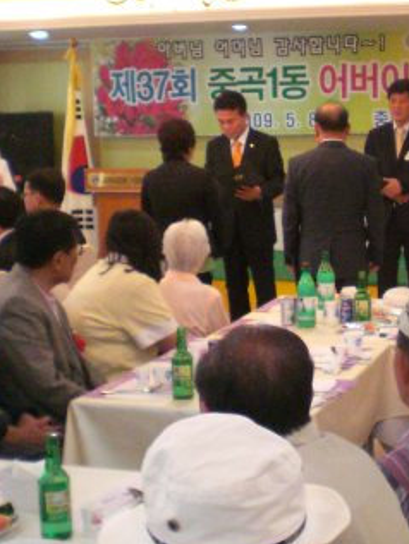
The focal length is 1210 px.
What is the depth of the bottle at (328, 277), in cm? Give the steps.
Edge pixels: (325, 253), (328, 310)
True span ~ 25.2 cm
Span in the image = sqrt((328 - 325)**2 + (310 - 253)**2) = 57 px
Distance from the camera = focal length * true span / span in the image = 1210 * 25.2 / 57 = 534.9 cm
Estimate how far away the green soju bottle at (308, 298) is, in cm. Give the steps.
Edge pixels: (307, 269), (305, 328)
True span ~ 23.7 cm
Span in the image = sqrt((307 - 305)**2 + (328 - 269)**2) = 59 px
Distance from the camera = focal length * true span / span in the image = 1210 * 23.7 / 59 = 486.1 cm
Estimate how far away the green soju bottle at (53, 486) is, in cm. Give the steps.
Edge pixels: (51, 431), (57, 540)
True span ~ 22.6 cm
Span in the image = sqrt((57 - 51)**2 + (540 - 431)**2) = 109 px
Distance from the camera = focal length * true span / span in the image = 1210 * 22.6 / 109 = 250.9 cm
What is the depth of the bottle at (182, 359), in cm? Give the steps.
Edge pixels: (180, 326), (183, 400)
True span ~ 22.6 cm
Span in the image = sqrt((183 - 180)**2 + (400 - 326)**2) = 74 px
Distance from the camera = focal length * true span / span in the image = 1210 * 22.6 / 74 = 369.5 cm
